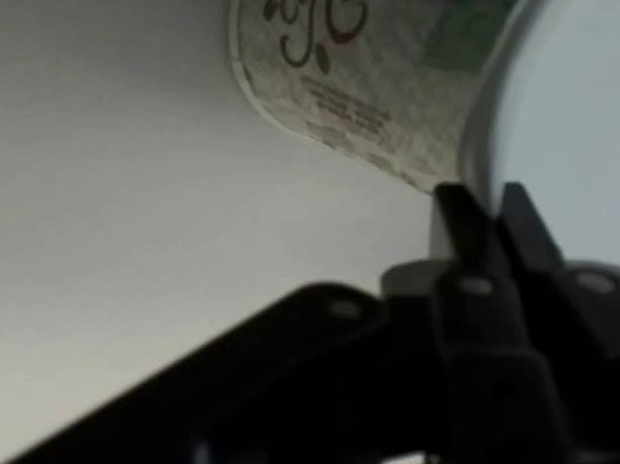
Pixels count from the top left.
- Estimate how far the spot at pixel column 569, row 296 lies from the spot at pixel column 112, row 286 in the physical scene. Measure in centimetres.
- Best guess: 19.9cm.
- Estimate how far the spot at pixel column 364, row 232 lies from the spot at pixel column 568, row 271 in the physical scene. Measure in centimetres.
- Best guess: 21.2cm.
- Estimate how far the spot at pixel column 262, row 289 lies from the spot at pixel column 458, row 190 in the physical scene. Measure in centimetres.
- Best guess: 17.6cm.
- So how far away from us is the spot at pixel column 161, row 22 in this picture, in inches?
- It's roughly 10.4in from the lens.
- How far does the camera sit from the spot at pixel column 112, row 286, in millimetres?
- The depth is 299mm.
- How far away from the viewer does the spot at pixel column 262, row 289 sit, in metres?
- I'd say 0.332m.
